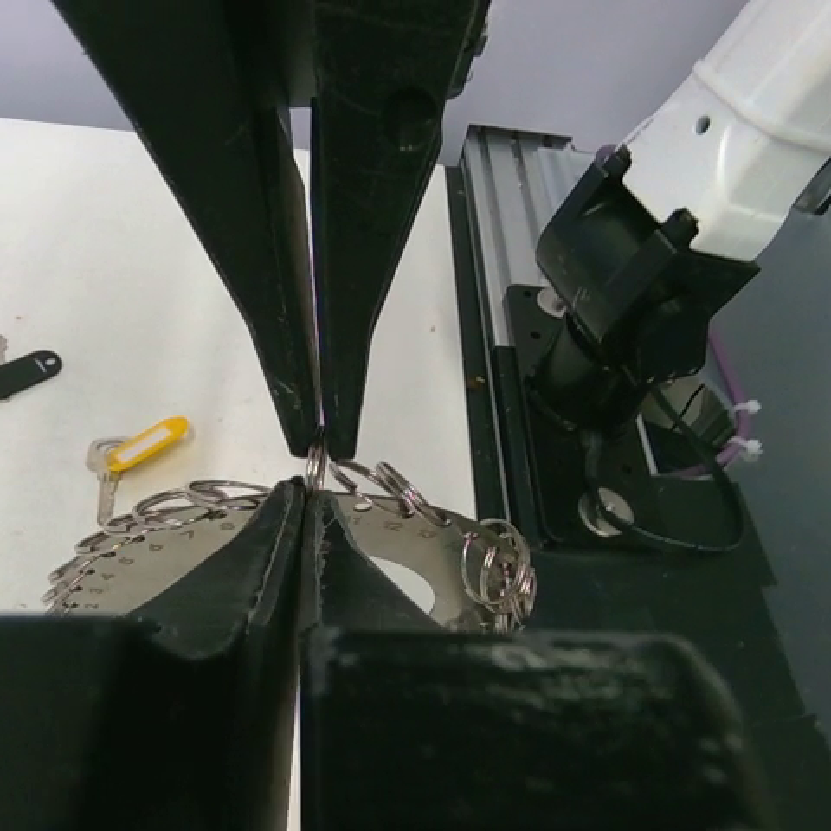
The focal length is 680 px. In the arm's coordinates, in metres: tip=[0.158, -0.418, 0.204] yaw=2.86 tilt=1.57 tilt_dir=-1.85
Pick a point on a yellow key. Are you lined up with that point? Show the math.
Yellow key: pixel (168, 431)
Where the gripper would land if lowered vertically: (279, 734)
Offset right in the image: about -0.070 m
Offset up in the image: about 0.145 m
Image right, in the arm's axes = (cos(yaw), sin(yaw)) = (cos(2.86), sin(2.86)) = (-0.961, 0.278)
Image up, in the arm's axes = (-sin(yaw), cos(yaw)) = (-0.278, -0.961)
Move = offset right * image right + offset up * image up = -0.070 * (-0.961, 0.278) + 0.145 * (-0.278, -0.961) = (0.027, -0.159) m
New position = tip + move = (0.158, -0.418) + (0.027, -0.159) = (0.185, -0.577) m
Length of the move = sqrt(0.027^2 + (-0.159)^2) = 0.161 m
Lined up (within 0.02 m)? 0.161 >= 0.02, so no
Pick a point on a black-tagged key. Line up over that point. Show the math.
Black-tagged key: pixel (33, 367)
Where the gripper would land if lowered vertically: (279, 734)
Offset right in the image: about -0.156 m
Offset up in the image: about 0.191 m
Image right, in the arm's axes = (cos(yaw), sin(yaw)) = (cos(2.86), sin(2.86)) = (-0.961, 0.278)
Image up, in the arm's axes = (-sin(yaw), cos(yaw)) = (-0.278, -0.961)
Move = offset right * image right + offset up * image up = -0.156 * (-0.961, 0.278) + 0.191 * (-0.278, -0.961) = (0.097, -0.227) m
New position = tip + move = (0.158, -0.418) + (0.097, -0.227) = (0.255, -0.645) m
Length of the move = sqrt(0.097^2 + (-0.227)^2) = 0.247 m
Already lined up (within 0.02 m)? 0.247 >= 0.02, so no
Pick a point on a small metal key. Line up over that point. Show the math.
Small metal key: pixel (96, 457)
Where the gripper would land if lowered vertically: (279, 734)
Offset right in the image: about -0.109 m
Offset up in the image: about 0.134 m
Image right, in the arm's axes = (cos(yaw), sin(yaw)) = (cos(2.86), sin(2.86)) = (-0.961, 0.278)
Image up, in the arm's axes = (-sin(yaw), cos(yaw)) = (-0.278, -0.961)
Move = offset right * image right + offset up * image up = -0.109 * (-0.961, 0.278) + 0.134 * (-0.278, -0.961) = (0.067, -0.159) m
New position = tip + move = (0.158, -0.418) + (0.067, -0.159) = (0.225, -0.577) m
Length of the move = sqrt(0.067^2 + (-0.159)^2) = 0.173 m
Already lined up (within 0.02 m)? 0.173 >= 0.02, so no
